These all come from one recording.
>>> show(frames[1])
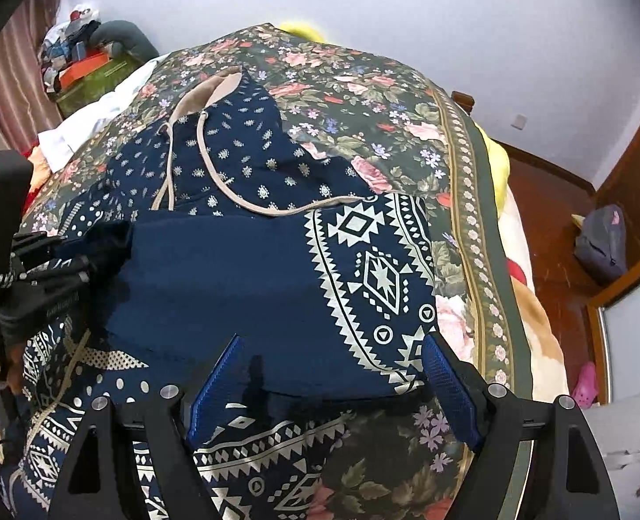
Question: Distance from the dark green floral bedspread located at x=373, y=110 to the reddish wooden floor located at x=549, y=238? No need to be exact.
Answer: 1.24 meters

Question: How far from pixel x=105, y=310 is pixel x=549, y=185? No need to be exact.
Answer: 1.96 meters

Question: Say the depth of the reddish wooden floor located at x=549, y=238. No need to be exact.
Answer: 0.98 meters

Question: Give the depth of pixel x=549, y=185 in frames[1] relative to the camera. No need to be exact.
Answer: 1.19 meters

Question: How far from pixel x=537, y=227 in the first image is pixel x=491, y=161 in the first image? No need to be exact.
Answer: 1.11 meters

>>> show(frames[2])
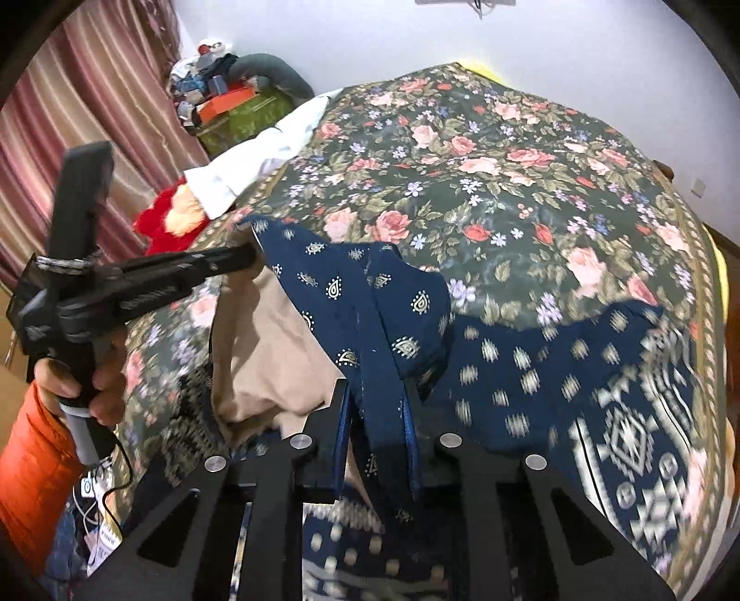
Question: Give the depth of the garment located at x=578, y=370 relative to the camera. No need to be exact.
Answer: 0.12 meters

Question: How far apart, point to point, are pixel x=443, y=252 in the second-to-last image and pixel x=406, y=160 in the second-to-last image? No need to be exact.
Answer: 0.13 meters

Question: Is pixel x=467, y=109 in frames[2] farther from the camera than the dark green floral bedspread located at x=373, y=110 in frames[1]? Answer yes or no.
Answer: yes

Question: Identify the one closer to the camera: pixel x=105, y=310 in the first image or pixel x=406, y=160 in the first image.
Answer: pixel x=105, y=310 in the first image

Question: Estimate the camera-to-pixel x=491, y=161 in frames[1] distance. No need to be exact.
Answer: 0.30 meters

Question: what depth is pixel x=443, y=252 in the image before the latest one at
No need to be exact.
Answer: 0.20 meters

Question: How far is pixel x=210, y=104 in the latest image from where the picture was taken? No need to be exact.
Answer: 0.95 meters

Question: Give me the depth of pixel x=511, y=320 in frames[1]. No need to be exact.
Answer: 0.18 meters

